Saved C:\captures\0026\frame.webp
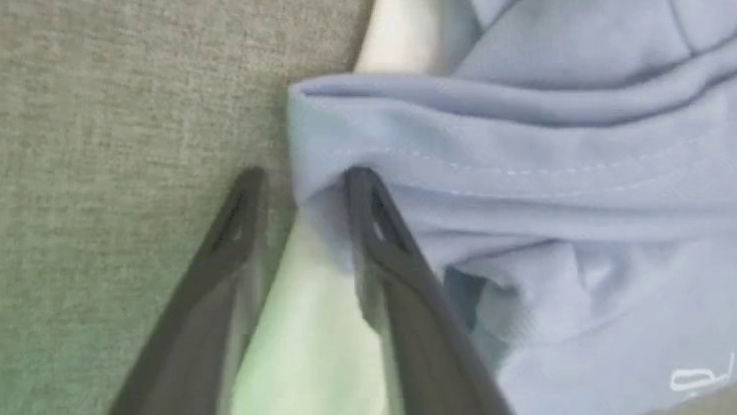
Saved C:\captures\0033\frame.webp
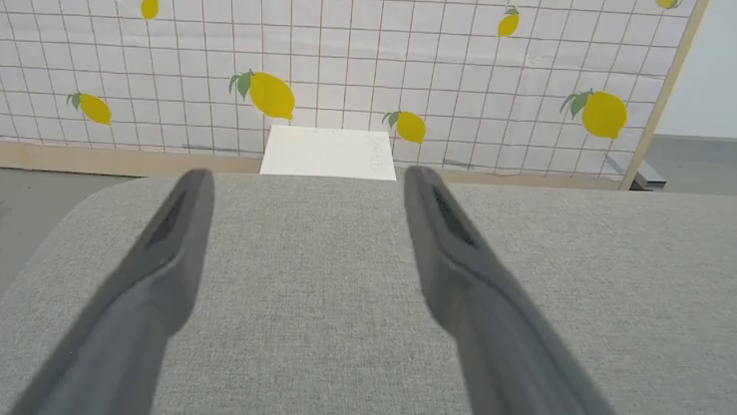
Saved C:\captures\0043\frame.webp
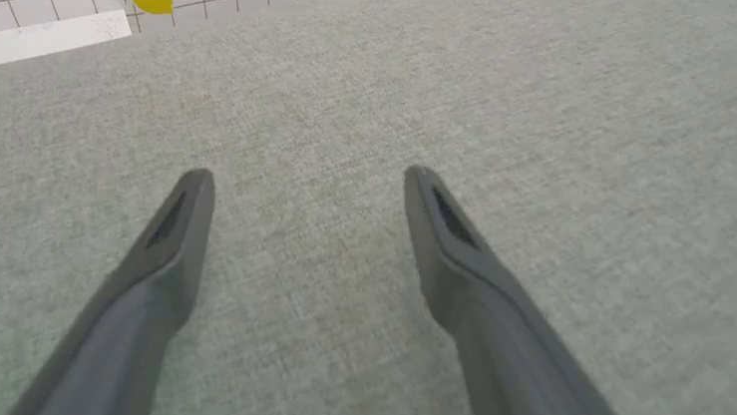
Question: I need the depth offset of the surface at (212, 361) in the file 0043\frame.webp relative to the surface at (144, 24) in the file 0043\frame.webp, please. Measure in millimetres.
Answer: -520 mm

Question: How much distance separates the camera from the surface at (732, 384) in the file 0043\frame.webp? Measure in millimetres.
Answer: 101 mm

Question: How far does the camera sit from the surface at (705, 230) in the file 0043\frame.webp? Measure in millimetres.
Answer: 124 mm

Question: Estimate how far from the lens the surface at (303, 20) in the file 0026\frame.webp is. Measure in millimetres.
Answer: 93 mm

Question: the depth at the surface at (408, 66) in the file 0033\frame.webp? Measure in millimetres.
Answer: 819 mm

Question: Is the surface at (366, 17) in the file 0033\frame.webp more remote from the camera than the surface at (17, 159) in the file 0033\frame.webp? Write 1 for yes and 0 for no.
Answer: 0

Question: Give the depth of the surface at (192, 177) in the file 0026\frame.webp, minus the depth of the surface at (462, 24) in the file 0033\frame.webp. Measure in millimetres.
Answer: -693 mm

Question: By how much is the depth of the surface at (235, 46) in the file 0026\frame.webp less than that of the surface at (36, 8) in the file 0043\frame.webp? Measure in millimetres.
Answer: 439 mm

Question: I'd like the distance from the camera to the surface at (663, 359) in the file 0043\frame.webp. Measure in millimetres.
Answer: 102 mm

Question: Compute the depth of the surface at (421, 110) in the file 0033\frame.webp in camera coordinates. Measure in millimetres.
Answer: 870 mm

